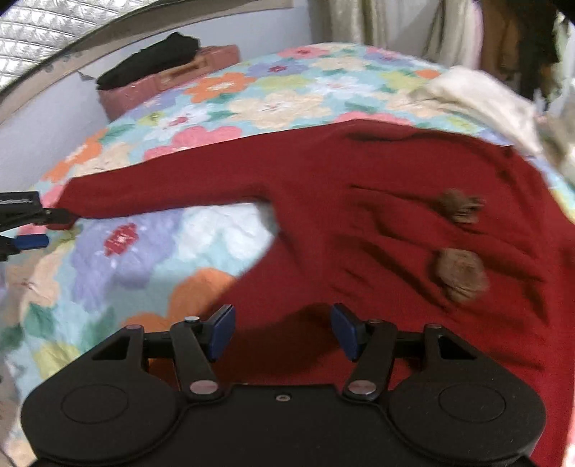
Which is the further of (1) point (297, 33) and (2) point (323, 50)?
(1) point (297, 33)

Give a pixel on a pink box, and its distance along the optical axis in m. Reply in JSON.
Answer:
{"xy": [187, 68], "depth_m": 0.605}

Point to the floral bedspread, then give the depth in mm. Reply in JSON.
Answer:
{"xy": [251, 100], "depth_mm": 433}

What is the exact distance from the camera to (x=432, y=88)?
0.38 meters

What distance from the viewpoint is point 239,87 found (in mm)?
496

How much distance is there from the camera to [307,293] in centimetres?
19.1

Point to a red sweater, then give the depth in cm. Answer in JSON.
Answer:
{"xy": [359, 200], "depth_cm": 22.9}

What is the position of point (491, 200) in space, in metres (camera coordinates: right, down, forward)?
(0.220, -0.051, 0.216)

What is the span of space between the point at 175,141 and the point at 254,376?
1.181 feet

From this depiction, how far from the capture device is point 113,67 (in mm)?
626

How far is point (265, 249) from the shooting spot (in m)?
0.23

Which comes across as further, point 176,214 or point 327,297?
point 176,214

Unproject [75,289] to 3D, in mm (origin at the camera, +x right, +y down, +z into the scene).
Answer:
(-233, 46, 232)

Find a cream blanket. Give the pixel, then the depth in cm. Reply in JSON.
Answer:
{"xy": [478, 96], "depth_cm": 35.2}

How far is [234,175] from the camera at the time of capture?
0.919 feet

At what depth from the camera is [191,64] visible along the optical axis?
60.6 cm

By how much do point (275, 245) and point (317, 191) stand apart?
0.07 meters

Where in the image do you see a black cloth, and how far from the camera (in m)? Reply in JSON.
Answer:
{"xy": [151, 60], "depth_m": 0.541}

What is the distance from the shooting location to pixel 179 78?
60.5 centimetres

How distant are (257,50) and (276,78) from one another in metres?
0.74

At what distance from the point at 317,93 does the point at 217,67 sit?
1.457 feet

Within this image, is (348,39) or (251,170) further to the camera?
(348,39)
